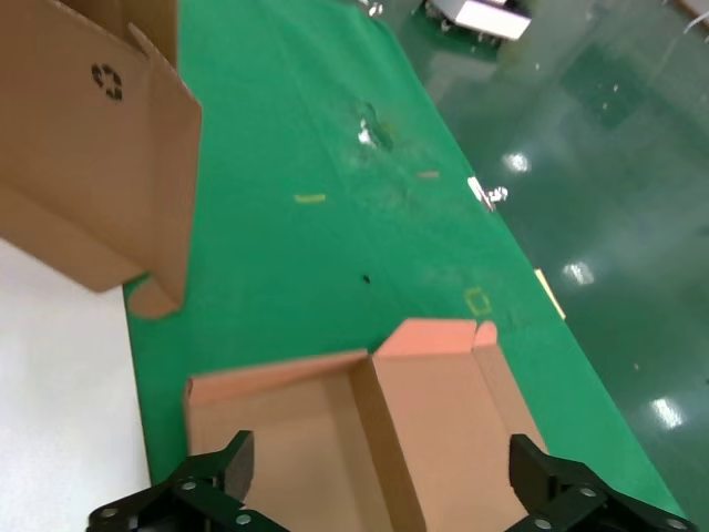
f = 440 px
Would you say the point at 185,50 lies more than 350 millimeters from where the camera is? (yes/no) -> yes
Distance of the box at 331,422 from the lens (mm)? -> 437 millimeters
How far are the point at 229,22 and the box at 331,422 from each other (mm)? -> 682 millimeters
